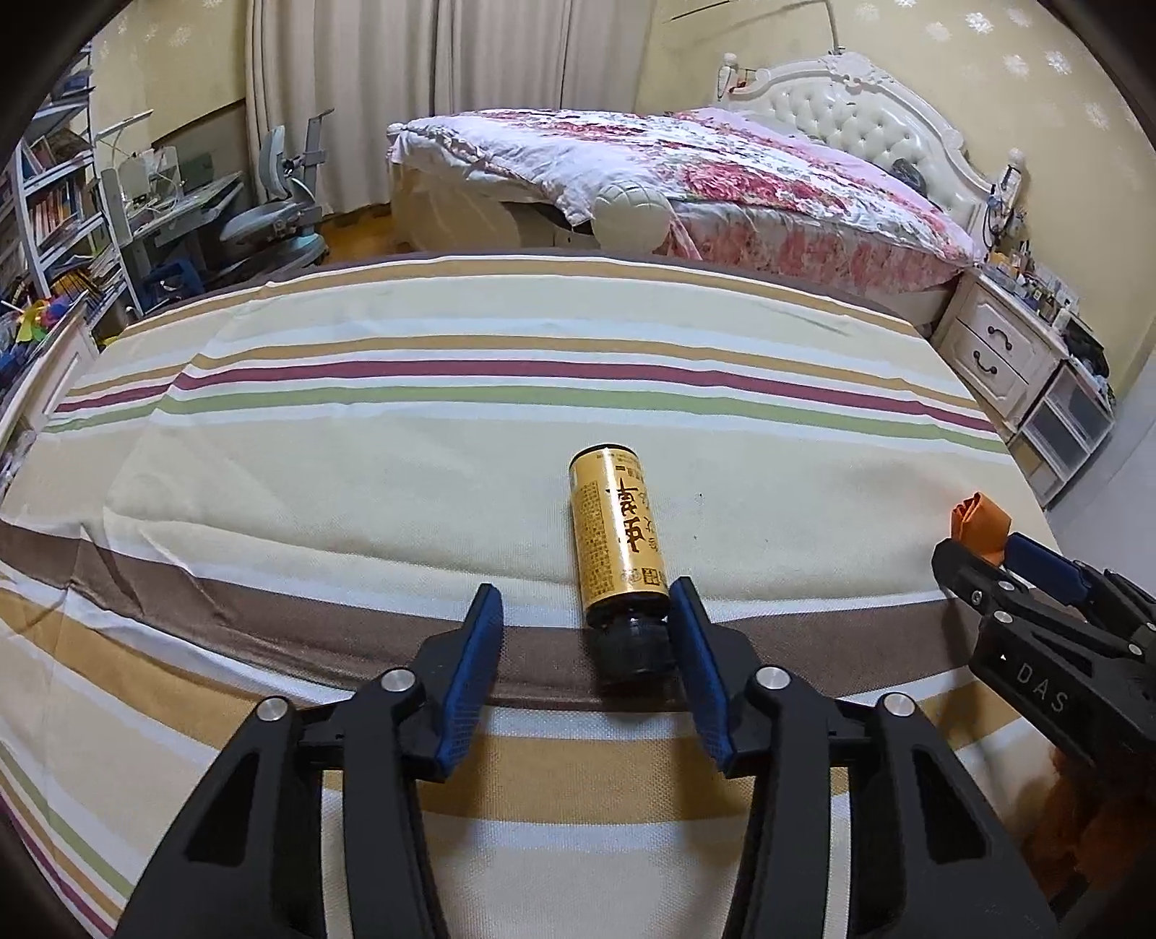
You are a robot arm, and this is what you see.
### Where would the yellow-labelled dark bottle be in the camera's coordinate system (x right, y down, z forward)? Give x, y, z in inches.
0.3, 0.6, 4.7

